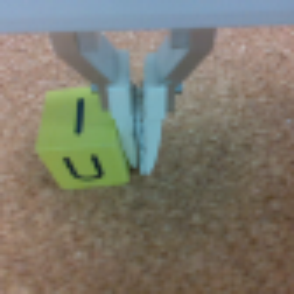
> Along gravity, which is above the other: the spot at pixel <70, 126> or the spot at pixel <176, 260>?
It's the spot at pixel <70, 126>.
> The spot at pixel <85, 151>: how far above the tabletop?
Its height is 2.1 cm.
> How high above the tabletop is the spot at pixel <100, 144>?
It's 2.4 cm up.
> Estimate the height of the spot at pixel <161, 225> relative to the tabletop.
Its height is 0.0 cm.
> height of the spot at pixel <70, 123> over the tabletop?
It's 2.5 cm up.
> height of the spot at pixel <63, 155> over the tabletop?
Its height is 1.9 cm.
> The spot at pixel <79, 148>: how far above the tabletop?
It's 2.3 cm up.
